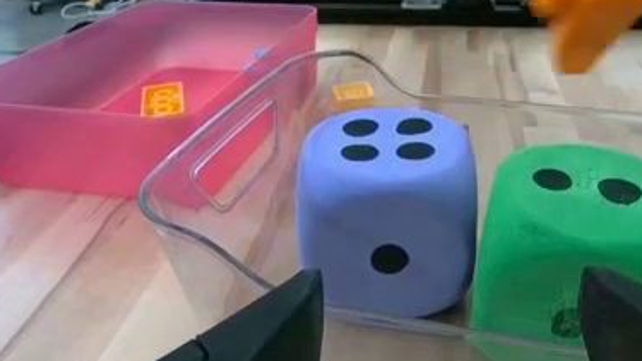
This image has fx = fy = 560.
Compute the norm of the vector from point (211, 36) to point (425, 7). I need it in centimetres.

Somewhere around 27.5 centimetres.

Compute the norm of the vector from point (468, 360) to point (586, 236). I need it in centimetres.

Somewhere around 9.1 centimetres.

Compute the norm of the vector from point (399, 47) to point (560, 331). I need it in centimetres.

Somewhere around 48.3 centimetres.

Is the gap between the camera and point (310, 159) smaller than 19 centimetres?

No.

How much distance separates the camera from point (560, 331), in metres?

Roughly 0.204 metres.

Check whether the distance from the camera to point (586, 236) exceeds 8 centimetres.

Yes.

